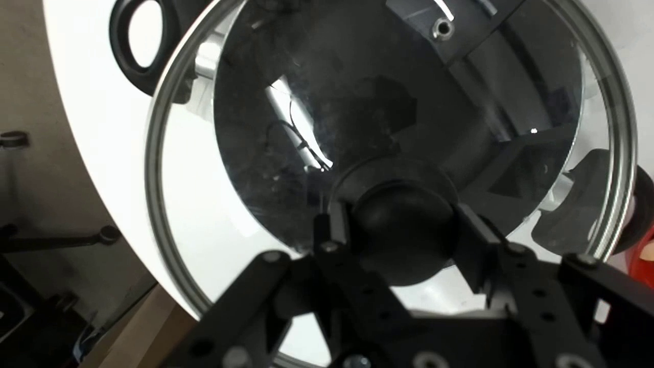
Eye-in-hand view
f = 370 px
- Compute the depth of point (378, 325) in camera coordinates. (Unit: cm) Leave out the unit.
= 8.4
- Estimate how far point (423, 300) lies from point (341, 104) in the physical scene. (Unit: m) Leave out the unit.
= 0.303
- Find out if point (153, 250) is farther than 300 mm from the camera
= Yes
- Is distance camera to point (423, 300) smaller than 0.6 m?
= Yes
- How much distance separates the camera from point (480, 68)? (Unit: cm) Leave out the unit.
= 19.8
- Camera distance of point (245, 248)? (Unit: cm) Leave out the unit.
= 44.0
